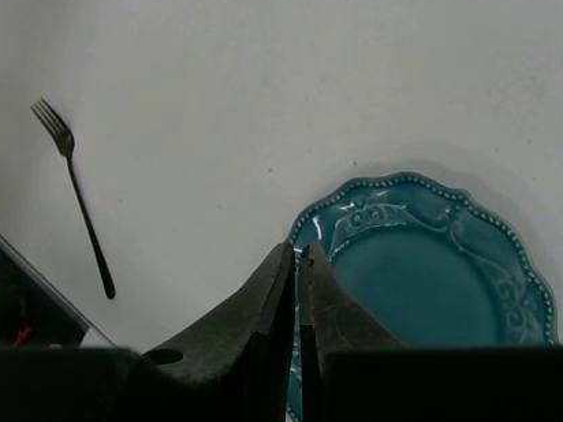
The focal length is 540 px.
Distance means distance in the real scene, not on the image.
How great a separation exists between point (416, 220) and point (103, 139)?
0.320 meters

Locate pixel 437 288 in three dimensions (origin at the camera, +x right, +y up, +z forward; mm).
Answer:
(105, -52, 358)

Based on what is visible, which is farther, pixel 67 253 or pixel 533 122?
pixel 67 253

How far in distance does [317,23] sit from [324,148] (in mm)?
98

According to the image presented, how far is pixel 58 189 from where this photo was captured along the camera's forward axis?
1.828 ft

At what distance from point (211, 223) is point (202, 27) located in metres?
0.171

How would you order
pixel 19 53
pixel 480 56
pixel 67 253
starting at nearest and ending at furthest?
1. pixel 480 56
2. pixel 67 253
3. pixel 19 53

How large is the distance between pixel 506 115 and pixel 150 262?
0.322 meters

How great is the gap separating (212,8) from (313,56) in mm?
114

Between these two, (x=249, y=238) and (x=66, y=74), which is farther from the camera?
(x=66, y=74)

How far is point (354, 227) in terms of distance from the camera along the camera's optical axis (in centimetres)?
38.2

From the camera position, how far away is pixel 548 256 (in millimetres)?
327

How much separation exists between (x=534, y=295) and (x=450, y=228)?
6.5cm

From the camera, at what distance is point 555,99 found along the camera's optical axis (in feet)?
1.069

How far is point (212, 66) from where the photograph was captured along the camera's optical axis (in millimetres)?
463

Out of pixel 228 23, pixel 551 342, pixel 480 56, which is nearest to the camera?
pixel 551 342

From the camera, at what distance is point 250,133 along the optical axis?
44.2cm

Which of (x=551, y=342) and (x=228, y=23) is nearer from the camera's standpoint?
(x=551, y=342)

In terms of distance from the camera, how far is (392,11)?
1.253ft

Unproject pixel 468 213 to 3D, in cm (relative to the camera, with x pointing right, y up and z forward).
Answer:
(11.8, -0.2, 33.6)

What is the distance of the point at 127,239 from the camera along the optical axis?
508mm

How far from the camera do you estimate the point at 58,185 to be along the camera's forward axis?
0.557 metres

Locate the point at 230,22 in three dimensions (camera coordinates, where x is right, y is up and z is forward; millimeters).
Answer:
(-44, 161, 455)
